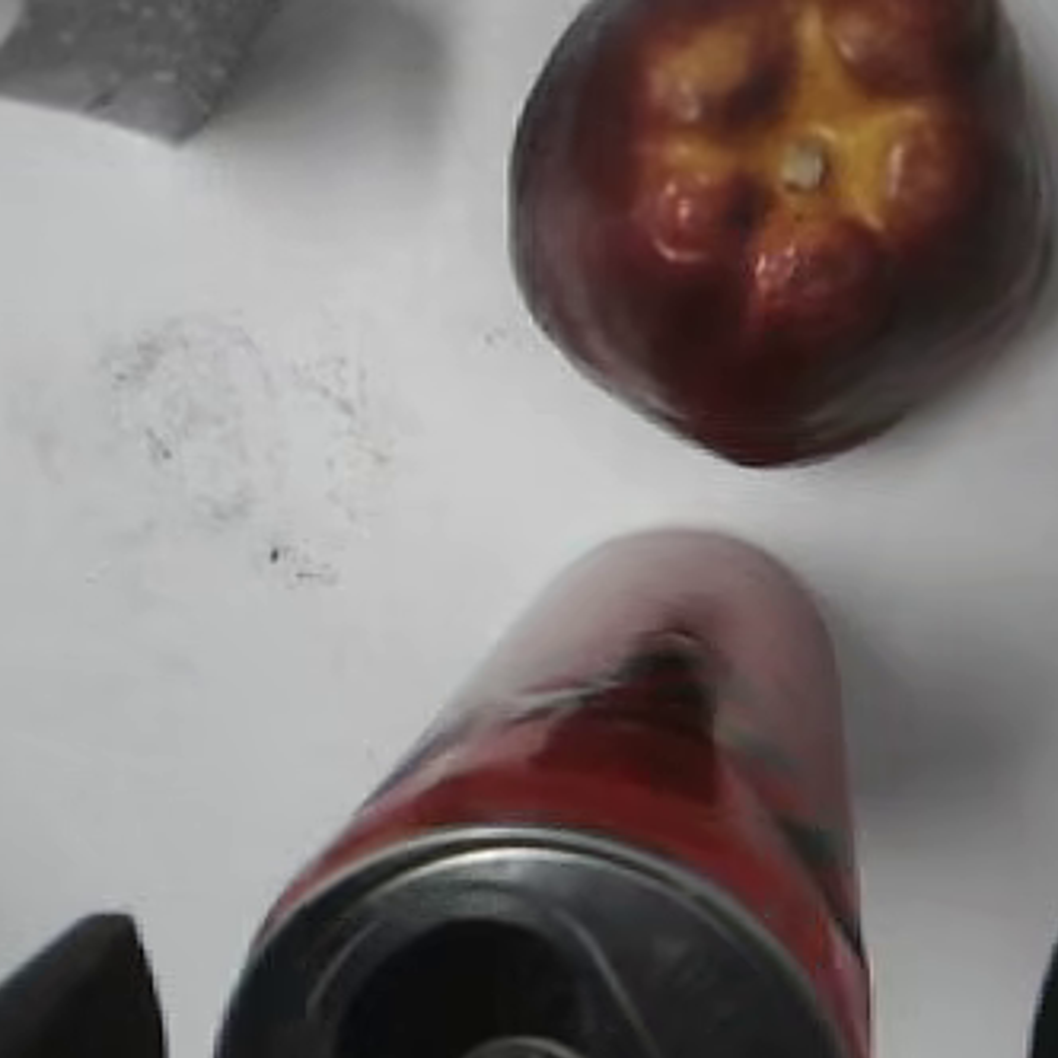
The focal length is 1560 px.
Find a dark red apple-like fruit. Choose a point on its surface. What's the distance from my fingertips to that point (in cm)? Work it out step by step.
Where the fingertips would meet: at (603, 1034), depth ≈ 12.1 cm
Dark red apple-like fruit: at (779, 199), depth ≈ 17.1 cm
Ahead = object depth - fingertip depth = 17.1 - 12.1 = 5.0 cm
Right of the fingertips ≈ 1.9 cm
Down from the fingertips ≈ -8.1 cm
Distance = sqrt(ahead^2 + right^2 + down^2) = sqrt(5.0^2 + 1.9^2 + (-8.1)^2) = 9.7 cm
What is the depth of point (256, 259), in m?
0.252
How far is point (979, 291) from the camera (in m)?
0.182
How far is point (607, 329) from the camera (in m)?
0.188
